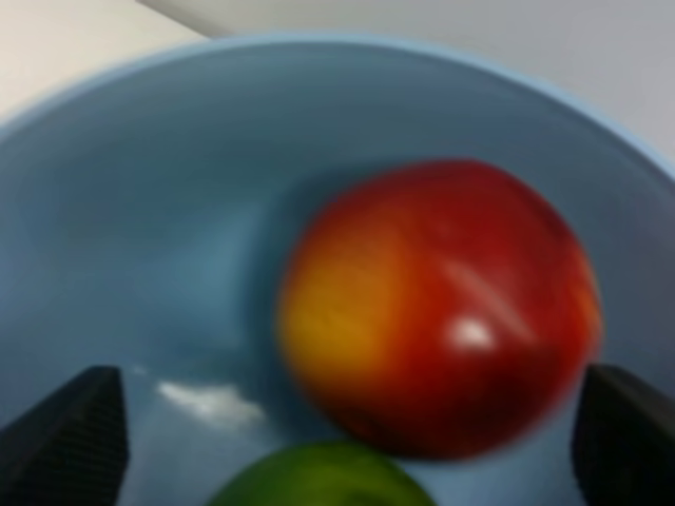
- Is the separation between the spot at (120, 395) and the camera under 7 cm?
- no
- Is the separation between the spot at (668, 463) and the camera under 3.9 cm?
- no
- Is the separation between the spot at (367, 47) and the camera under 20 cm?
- yes
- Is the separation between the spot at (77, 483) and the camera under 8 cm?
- no
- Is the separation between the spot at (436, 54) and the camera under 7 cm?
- no
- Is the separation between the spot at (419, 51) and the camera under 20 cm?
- yes
